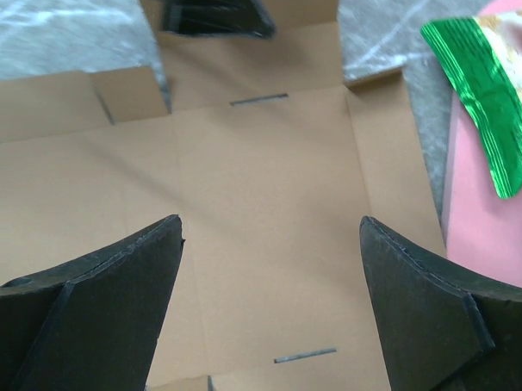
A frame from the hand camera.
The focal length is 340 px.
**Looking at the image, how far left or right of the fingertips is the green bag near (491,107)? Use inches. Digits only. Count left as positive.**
-7

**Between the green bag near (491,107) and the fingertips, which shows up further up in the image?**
the green bag near (491,107)

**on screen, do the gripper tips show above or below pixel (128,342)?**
above

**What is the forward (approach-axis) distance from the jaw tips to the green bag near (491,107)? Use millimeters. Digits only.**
158

